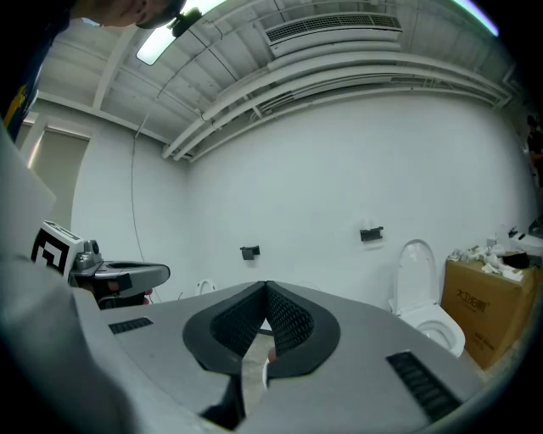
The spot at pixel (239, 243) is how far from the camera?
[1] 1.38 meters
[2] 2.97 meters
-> [1] 1.38 meters
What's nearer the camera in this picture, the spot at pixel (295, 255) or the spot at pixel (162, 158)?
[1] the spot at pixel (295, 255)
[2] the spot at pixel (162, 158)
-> [1] the spot at pixel (295, 255)
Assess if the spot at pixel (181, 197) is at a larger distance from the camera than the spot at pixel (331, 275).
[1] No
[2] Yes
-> [2] Yes
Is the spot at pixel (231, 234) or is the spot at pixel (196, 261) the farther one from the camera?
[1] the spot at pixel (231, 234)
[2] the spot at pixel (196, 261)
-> [2] the spot at pixel (196, 261)
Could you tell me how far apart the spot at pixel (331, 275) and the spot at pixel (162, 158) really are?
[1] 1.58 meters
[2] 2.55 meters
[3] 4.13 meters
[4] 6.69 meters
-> [2] 2.55 meters
